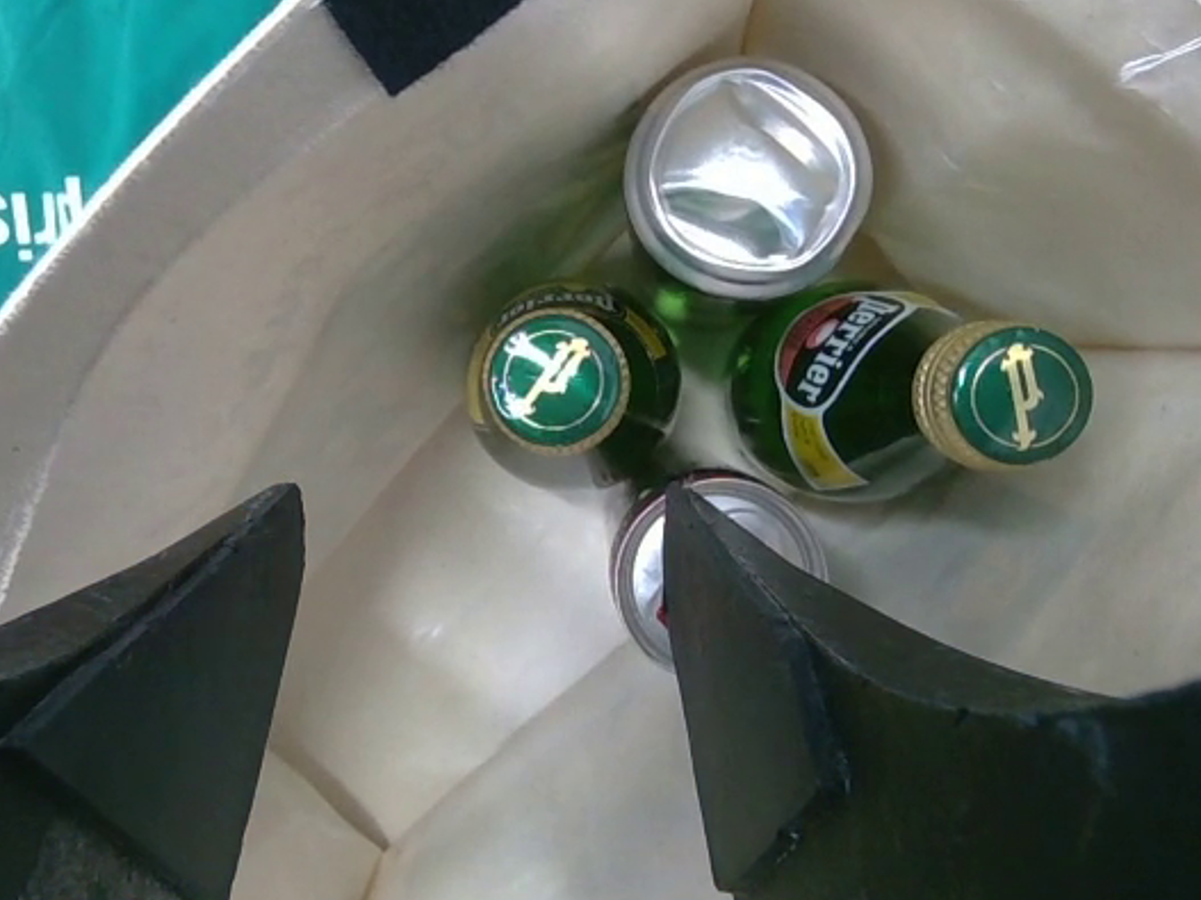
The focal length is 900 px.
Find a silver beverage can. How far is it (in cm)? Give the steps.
Position in the image: (748, 167)
Endpoints: (693, 286), (801, 70)
Apparent size = √((801 - 693)² + (286 - 70)²) = 241 px
Physical size ≈ 5.4 cm
Depth = focal length × physical size / apparent size = 900 × 5.4 / 241 = 20.2 cm
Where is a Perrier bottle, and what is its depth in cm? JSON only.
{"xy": [864, 388], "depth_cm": 20.7}
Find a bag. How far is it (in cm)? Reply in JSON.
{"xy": [479, 766], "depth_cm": 35.7}
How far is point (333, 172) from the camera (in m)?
0.149
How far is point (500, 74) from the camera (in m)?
0.163
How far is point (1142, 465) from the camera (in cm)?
18.4
